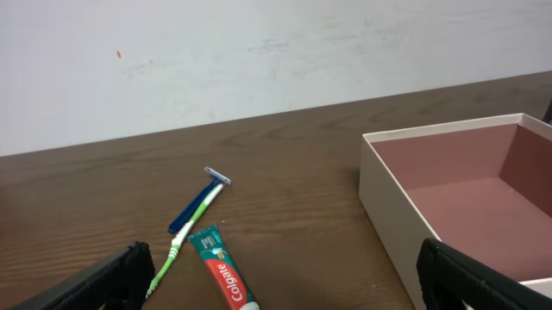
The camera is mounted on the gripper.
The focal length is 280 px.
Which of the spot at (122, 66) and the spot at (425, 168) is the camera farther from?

the spot at (122, 66)

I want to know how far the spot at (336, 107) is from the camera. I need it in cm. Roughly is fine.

62 centimeters

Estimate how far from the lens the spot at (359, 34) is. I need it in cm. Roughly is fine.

56 centimeters

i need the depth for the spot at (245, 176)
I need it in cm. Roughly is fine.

43 centimeters

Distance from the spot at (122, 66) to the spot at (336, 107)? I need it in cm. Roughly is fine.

44 centimeters

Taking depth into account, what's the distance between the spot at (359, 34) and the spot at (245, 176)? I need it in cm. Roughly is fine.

37 centimeters

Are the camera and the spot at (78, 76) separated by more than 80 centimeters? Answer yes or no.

no

